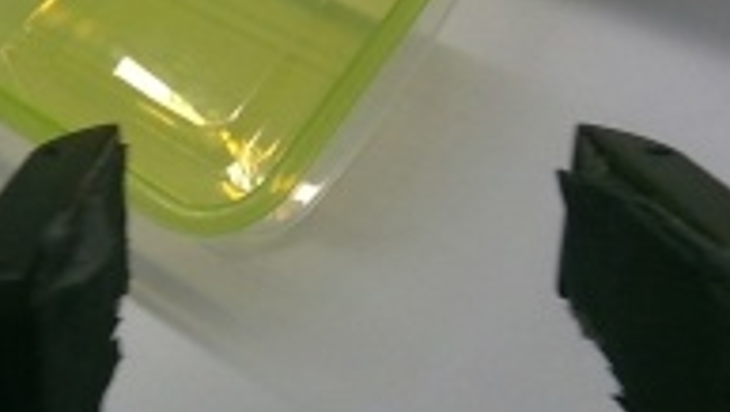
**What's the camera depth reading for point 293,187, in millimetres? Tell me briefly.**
Point 293,187 sits about 185 millimetres away.

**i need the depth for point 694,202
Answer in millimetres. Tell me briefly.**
It's 84 millimetres away.

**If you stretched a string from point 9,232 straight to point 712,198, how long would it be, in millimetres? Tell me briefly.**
About 68 millimetres apart.

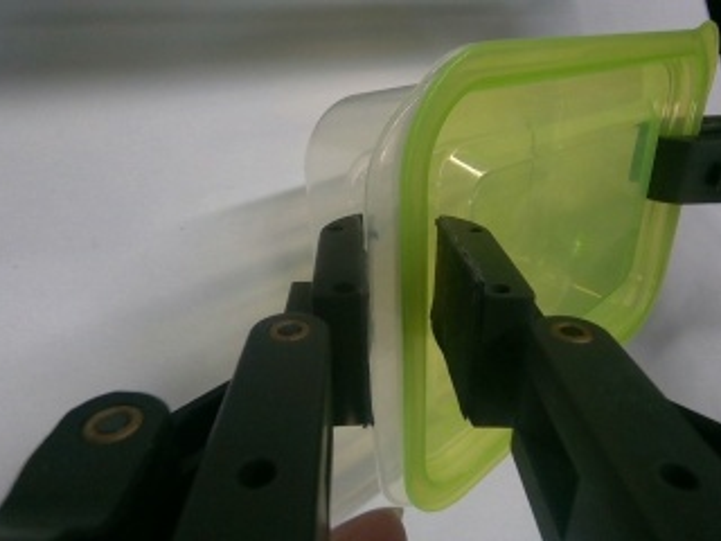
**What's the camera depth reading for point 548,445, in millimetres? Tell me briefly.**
Point 548,445 sits about 69 millimetres away.

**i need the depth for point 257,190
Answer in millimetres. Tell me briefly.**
It's 163 millimetres away.

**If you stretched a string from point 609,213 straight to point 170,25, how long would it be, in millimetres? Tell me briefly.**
About 171 millimetres apart.

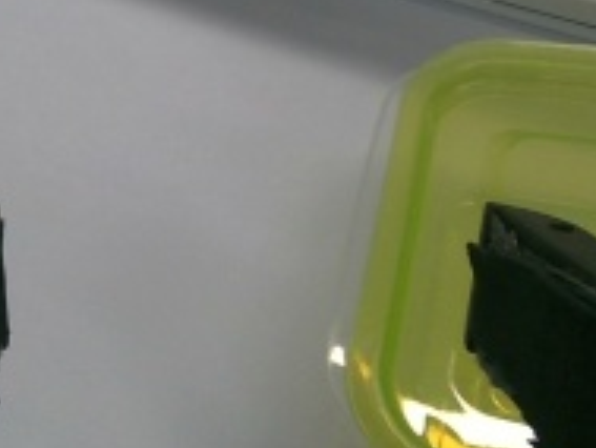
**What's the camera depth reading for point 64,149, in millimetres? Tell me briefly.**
Point 64,149 sits about 237 millimetres away.

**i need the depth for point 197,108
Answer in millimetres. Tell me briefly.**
It's 243 millimetres away.

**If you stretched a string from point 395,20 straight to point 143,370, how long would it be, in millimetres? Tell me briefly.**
About 154 millimetres apart.

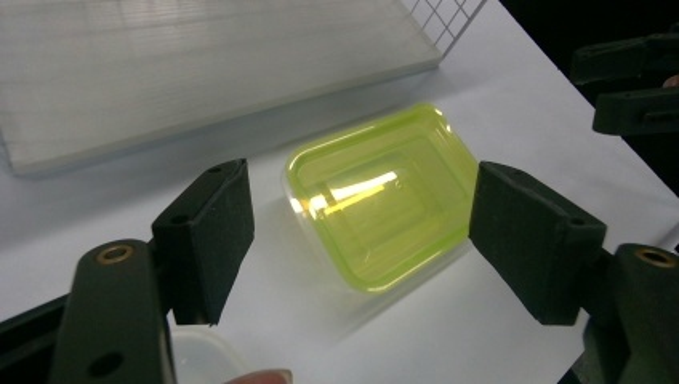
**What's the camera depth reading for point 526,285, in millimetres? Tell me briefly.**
Point 526,285 sits about 85 millimetres away.

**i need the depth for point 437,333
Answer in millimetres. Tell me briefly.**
It's 263 millimetres away.

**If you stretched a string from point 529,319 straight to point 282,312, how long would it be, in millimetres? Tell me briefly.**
About 210 millimetres apart.

